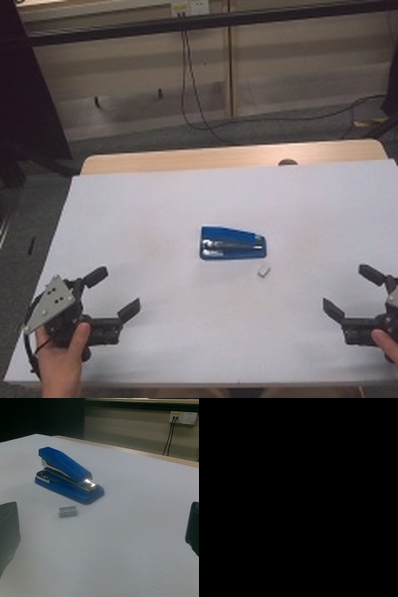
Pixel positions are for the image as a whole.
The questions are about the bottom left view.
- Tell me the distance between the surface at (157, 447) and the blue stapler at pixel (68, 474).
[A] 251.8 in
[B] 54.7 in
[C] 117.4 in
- B
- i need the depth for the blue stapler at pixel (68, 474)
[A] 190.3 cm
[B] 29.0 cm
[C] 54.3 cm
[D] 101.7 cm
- B
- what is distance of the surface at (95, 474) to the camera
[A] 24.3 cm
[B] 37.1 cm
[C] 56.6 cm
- B
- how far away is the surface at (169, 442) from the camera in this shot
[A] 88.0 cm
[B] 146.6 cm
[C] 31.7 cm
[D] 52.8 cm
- B
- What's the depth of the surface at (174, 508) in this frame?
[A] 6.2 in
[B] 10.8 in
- B
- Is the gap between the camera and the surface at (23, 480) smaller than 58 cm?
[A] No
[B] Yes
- B
